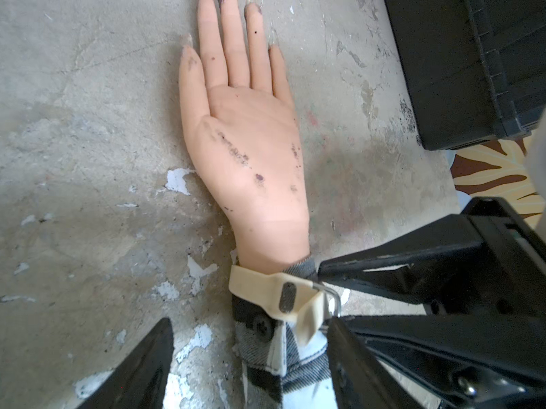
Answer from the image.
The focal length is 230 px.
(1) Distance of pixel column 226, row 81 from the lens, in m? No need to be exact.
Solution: 0.16 metres
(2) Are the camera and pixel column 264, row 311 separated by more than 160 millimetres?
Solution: no
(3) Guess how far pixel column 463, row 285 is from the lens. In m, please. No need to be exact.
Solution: 0.14 metres
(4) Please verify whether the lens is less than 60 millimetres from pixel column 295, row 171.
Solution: no
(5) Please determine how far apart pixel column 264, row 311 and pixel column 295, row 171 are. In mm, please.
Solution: 82 millimetres
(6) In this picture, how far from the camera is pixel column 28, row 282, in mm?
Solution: 94 millimetres
